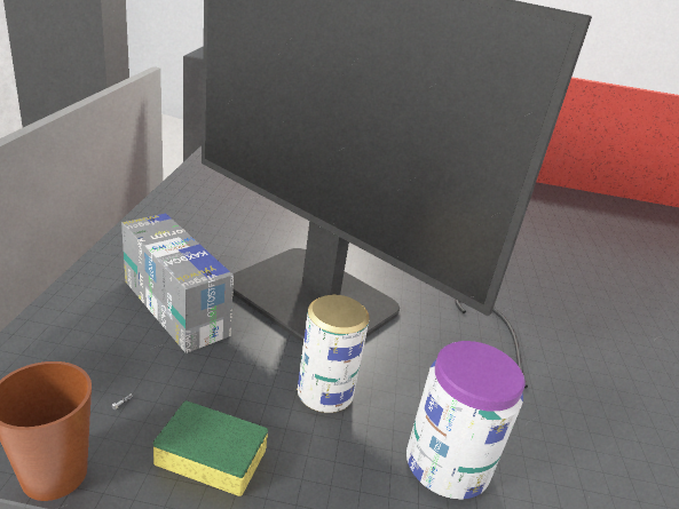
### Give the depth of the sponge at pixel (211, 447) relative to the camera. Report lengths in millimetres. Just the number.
532

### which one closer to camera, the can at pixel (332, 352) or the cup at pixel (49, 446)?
cup

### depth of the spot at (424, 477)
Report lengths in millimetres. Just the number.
557

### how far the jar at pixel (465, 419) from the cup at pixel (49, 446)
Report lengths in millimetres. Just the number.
351

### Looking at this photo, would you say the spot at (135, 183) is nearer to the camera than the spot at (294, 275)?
No

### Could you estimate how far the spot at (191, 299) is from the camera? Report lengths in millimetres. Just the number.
649

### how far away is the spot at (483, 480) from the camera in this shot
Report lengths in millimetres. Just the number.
549

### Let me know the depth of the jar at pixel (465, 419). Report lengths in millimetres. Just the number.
501

